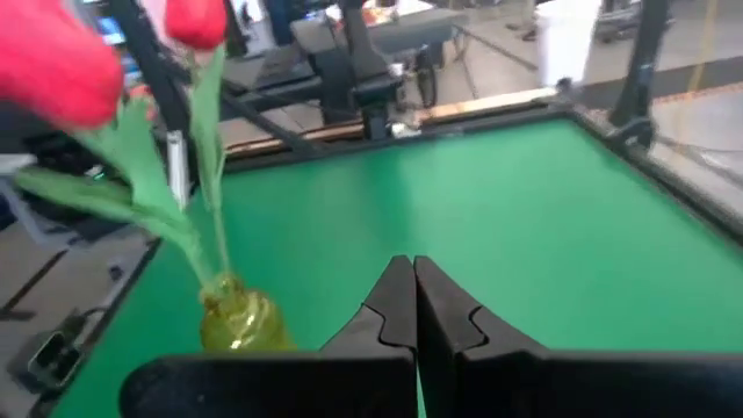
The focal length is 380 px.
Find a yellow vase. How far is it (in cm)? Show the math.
Position in the image: (244, 326)
Endpoints: (204, 312), (280, 312)
Apparent span = 280 - 204 = 76 px
True span ≈ 5.7 cm
Depth = focal length × true span / apparent span = 380 × 5.7 / 76 = 28.5 cm
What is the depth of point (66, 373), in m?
0.385
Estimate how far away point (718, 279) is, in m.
0.369
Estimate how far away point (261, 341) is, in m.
0.289
